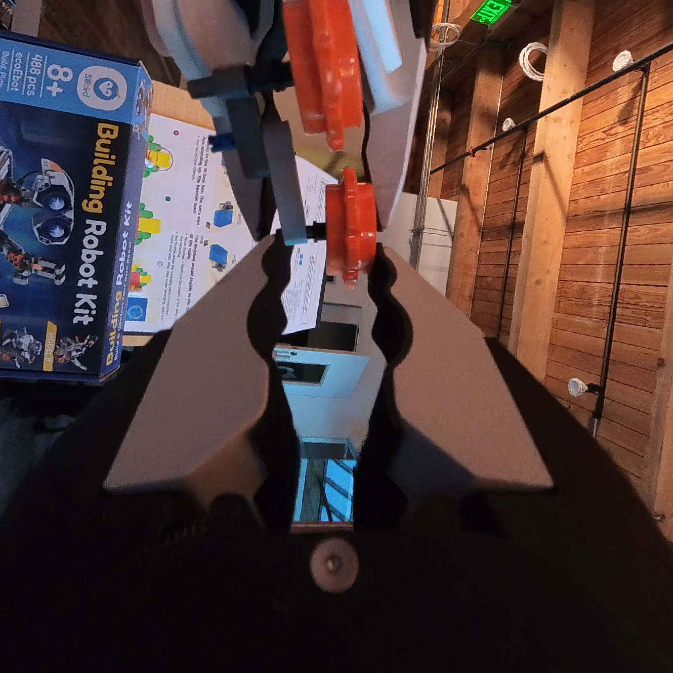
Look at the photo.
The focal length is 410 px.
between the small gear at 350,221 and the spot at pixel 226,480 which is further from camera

The small gear at 350,221

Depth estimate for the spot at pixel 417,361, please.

0.087 meters

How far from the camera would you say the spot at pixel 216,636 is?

0.050 meters

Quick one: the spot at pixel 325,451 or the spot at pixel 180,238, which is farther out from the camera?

The spot at pixel 325,451

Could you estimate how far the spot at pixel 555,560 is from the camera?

0.058 meters

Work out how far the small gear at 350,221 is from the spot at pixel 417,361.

0.049 meters

